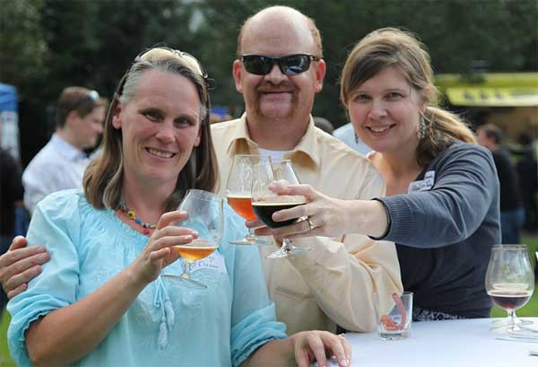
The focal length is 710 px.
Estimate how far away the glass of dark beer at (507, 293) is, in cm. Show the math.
Edges: (510, 244), (510, 331)
Real size ~ 36.0 cm
Apparent size = 331 - 244 = 87 px
Depth = focal length * real size / apparent size = 710 * 36.0 / 87 = 293.8 cm
